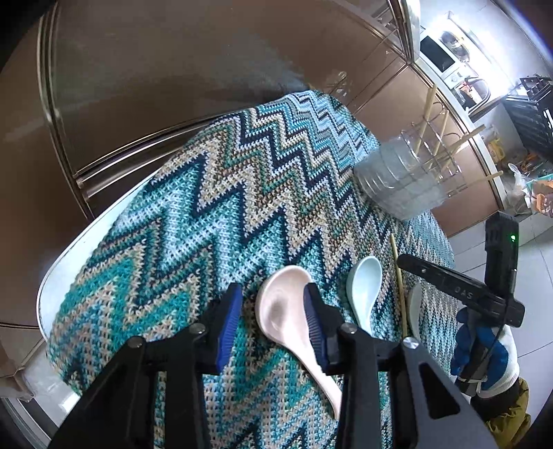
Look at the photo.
I'd like to know which is nearer the camera: point (250, 381) or the pale blue spoon at (364, 290). point (250, 381)
Is distance camera to the white spoon at (414, 307) smaller than 17 centimetres? no
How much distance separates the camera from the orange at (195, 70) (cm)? I can't answer that: there isn't an orange in the photo.
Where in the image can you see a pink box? I don't see the pink box anywhere in the frame.
i need the depth for point (288, 112)
I need it in cm. 25.4 centimetres
For my depth test, please say which of the pink spoon and point (396, 219) is the farther object. point (396, 219)
distance from point (341, 185) to point (228, 309) (cm)? 21.1 centimetres
Point (109, 185) or the loose chopstick, farther from camera? the loose chopstick
